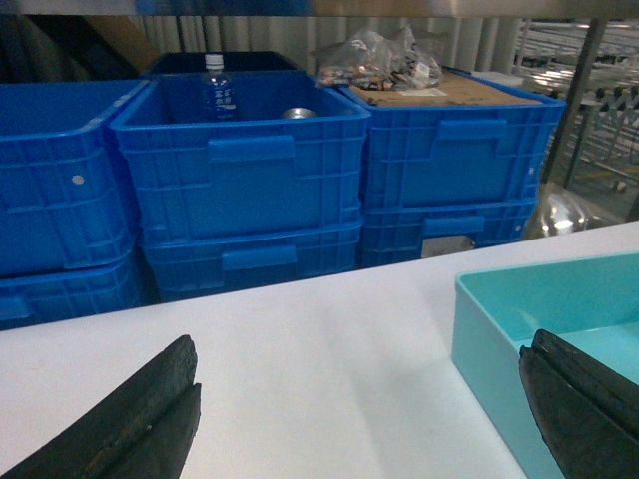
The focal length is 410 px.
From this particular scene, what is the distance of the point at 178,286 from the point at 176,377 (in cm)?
52.2

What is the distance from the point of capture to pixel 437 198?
2.134ft

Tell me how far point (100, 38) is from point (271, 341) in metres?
1.09

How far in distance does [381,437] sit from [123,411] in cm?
32.3

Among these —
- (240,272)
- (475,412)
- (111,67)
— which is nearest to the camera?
(475,412)

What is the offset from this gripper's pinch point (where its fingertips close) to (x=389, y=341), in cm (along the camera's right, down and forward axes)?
(6.1, 8.2, 35.6)

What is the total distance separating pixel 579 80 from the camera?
1374 mm

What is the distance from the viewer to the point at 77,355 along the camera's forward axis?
437 millimetres

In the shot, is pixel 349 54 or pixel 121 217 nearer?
pixel 121 217

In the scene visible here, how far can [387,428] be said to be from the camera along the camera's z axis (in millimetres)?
360

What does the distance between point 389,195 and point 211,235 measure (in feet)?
0.90

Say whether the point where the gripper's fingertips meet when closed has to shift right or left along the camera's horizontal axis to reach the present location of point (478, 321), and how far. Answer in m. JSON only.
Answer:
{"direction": "right", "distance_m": 0.122}

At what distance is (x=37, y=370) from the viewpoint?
16.53 inches

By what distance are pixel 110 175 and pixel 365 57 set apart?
49.8cm

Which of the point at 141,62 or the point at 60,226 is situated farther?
the point at 141,62

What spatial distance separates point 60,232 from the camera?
453 mm

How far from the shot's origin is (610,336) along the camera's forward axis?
0.45m

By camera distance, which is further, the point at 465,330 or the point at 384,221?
the point at 384,221

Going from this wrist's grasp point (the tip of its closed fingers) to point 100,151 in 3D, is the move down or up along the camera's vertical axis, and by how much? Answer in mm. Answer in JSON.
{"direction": "up", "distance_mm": 131}

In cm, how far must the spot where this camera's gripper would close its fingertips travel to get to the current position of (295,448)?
28.8

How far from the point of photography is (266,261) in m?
0.57

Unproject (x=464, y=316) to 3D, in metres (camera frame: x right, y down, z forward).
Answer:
(0.127, 0.063, 0.377)

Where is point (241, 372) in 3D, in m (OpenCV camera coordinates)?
(-0.090, 0.128, 0.420)

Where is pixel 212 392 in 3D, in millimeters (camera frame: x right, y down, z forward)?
(-114, 141, 397)

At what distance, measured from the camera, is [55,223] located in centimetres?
44.5

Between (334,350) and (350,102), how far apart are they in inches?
14.10

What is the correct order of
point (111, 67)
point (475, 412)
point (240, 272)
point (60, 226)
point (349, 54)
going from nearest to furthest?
point (475, 412)
point (60, 226)
point (240, 272)
point (349, 54)
point (111, 67)
